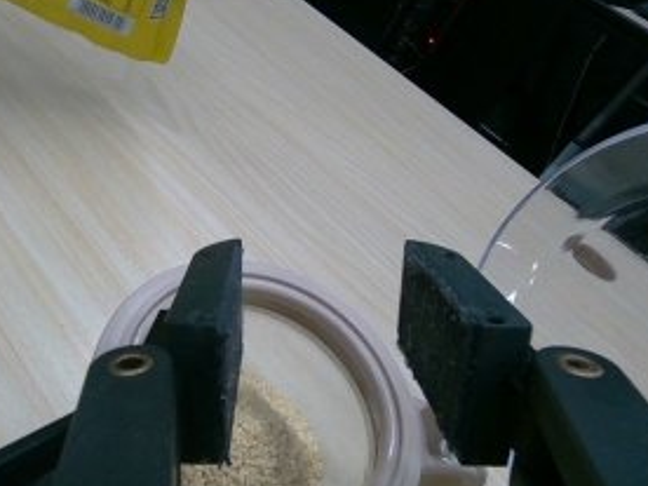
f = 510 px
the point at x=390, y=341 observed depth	28.4 cm.
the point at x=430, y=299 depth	9.1 cm.
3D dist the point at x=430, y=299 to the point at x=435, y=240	29.8 cm.
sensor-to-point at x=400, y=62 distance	207.3 cm.
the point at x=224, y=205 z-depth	30.2 cm.
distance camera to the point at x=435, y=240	38.2 cm.
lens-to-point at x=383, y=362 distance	13.6 cm.
